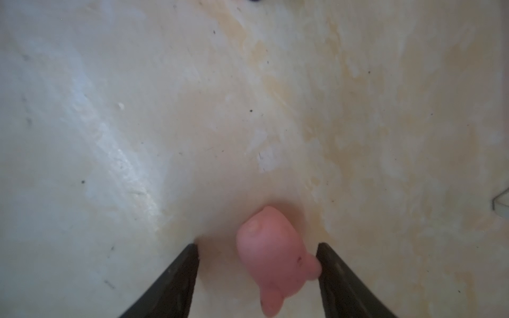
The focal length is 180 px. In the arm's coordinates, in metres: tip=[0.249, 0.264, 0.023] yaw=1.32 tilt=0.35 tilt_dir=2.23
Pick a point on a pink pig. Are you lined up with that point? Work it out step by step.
Pink pig: pixel (271, 256)
Spot straight below the gripper: (255, 253)
Gap right in the image ≈ 0.004 m
Gap up in the image ≈ 0.008 m
Image right, in the arm's axes = (cos(yaw), sin(yaw)) = (cos(1.32), sin(1.32)) = (0.248, 0.969)
Image up, in the arm's axes = (-sin(yaw), cos(yaw)) = (-0.969, 0.248)
Move = gap right × image right + gap up × image up = 0.004 × (0.248, 0.969) + 0.008 × (-0.969, 0.248) = (-0.007, 0.006) m
Target = tip + move = (0.249, 0.264) + (-0.007, 0.006) = (0.242, 0.270) m
Length of the move = √((-0.007)² + 0.006²) = 0.009 m
Lined up (within 0.02 m)? 0.009 < 0.02, so yes
